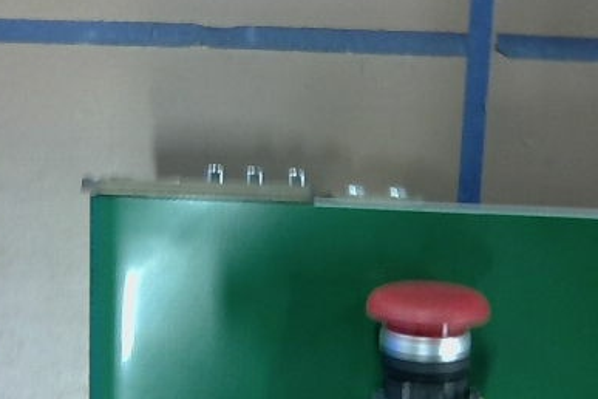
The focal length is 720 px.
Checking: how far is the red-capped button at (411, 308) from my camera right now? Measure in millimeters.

roughly 241 mm

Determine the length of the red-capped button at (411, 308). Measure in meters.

roughly 0.042 m

